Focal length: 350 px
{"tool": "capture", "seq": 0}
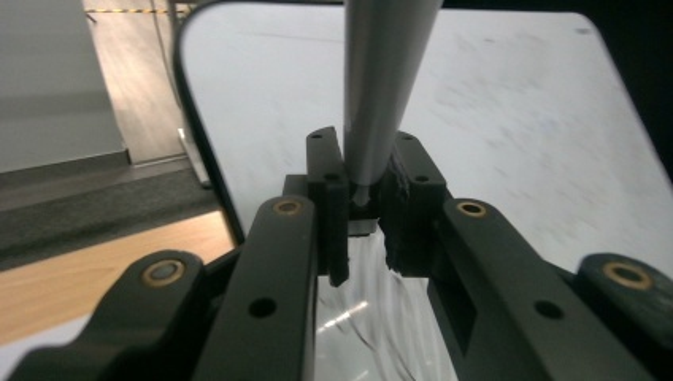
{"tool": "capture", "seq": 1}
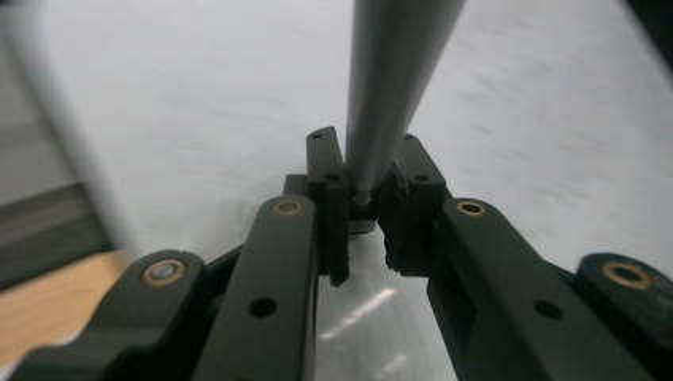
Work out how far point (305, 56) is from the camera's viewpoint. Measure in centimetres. 13.8
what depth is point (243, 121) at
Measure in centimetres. 11.9
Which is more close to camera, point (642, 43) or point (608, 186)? point (608, 186)
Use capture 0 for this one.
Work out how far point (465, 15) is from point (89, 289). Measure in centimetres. 37.2
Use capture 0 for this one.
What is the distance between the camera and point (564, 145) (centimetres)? 24.7
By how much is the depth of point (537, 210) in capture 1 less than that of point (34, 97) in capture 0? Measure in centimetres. 96.9
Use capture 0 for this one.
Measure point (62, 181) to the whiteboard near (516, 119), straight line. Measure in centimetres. 156.3
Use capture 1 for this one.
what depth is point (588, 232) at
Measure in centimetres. 17.8
